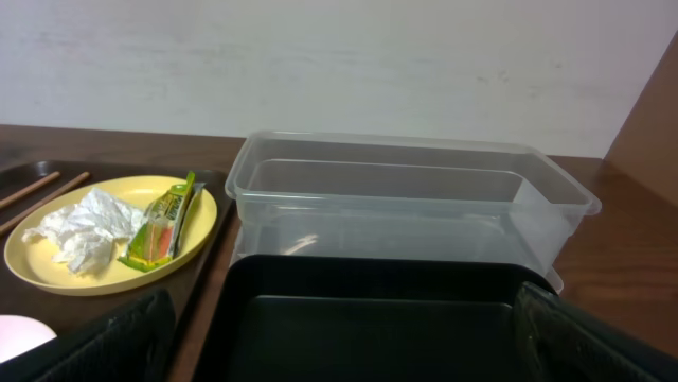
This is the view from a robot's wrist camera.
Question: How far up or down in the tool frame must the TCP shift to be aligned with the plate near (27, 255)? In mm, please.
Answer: Down: 113 millimeters

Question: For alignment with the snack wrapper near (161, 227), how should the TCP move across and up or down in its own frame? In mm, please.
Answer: Left: 177 millimeters, down: 107 millimeters

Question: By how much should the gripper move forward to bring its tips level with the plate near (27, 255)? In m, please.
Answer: 0.185 meters

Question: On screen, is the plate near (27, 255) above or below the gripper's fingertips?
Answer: Above

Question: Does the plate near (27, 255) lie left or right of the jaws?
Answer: Left

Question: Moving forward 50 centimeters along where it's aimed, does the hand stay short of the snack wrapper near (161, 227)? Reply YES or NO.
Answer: NO

